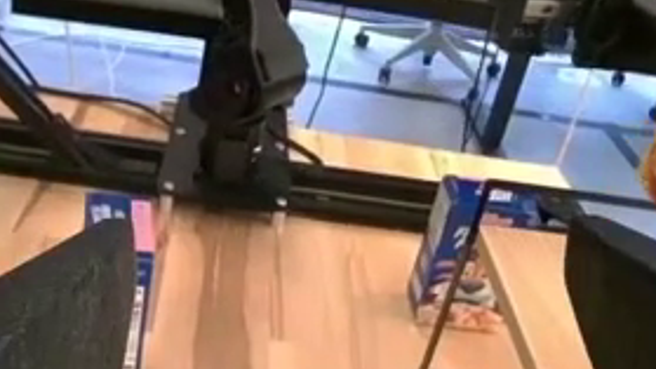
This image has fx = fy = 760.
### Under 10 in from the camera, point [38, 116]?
no

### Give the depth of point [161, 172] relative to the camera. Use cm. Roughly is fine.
Estimated at 72 cm.

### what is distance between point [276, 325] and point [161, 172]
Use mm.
Approximately 200 mm.

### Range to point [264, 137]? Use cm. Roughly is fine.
Estimated at 78 cm.

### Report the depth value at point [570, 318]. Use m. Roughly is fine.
Its depth is about 0.45 m.

